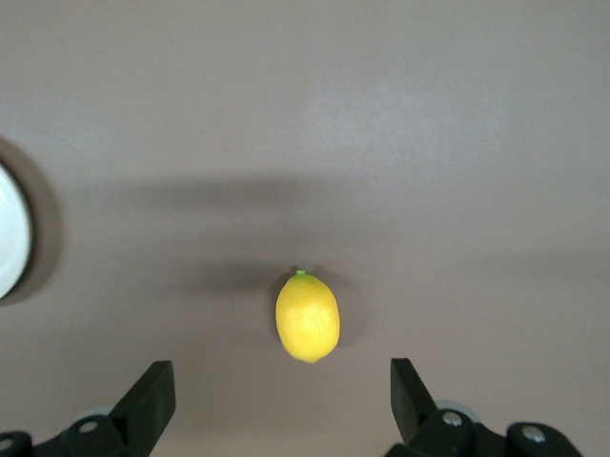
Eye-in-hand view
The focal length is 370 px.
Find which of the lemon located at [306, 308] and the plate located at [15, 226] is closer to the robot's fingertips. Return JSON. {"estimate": "lemon"}
